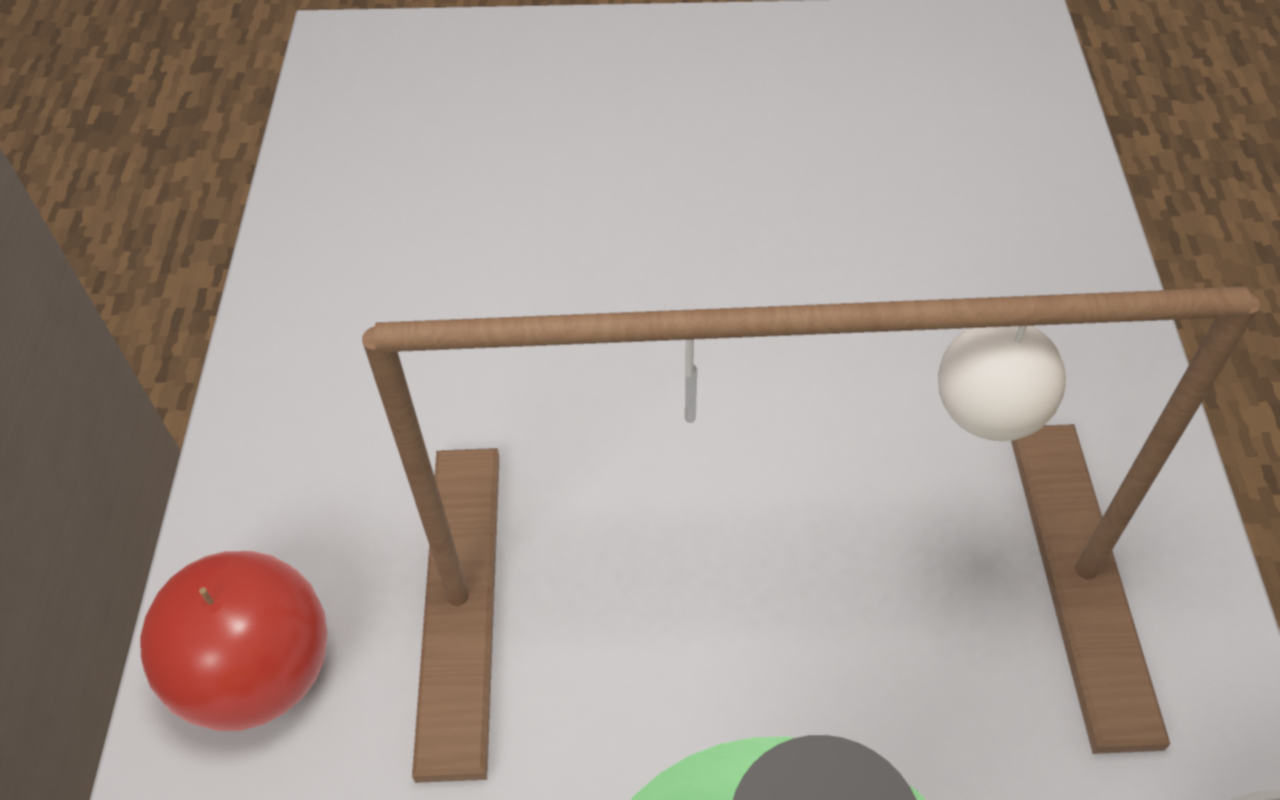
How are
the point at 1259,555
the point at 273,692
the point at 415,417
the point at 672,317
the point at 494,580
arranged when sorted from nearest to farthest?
the point at 672,317
the point at 415,417
the point at 273,692
the point at 494,580
the point at 1259,555

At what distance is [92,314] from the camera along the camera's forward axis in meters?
1.071

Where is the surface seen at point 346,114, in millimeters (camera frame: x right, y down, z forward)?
(-182, -177, 749)

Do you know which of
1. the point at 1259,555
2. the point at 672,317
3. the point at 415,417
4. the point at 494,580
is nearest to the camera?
the point at 672,317

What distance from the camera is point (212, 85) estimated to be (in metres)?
1.772

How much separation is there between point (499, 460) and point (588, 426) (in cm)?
4.8

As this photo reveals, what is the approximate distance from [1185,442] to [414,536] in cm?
37.8

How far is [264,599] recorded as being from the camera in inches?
19.05

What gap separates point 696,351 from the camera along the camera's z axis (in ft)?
2.082

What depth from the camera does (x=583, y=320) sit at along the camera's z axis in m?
0.388

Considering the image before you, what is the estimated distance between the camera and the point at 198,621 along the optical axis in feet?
1.557

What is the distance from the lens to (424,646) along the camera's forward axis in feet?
1.729

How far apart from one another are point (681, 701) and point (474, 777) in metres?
0.093

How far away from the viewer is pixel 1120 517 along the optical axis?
49.6 centimetres

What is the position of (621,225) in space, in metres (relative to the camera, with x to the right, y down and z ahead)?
(-0.011, -0.099, 0.689)

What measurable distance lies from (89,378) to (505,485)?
2.086ft

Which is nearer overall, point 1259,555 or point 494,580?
point 494,580

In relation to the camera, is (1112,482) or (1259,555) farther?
(1259,555)

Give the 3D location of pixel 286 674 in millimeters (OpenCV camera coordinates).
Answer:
(-141, 110, 484)

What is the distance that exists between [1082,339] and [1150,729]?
0.710ft

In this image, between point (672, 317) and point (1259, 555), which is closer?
point (672, 317)

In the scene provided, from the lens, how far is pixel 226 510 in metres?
0.583

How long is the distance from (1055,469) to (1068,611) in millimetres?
74
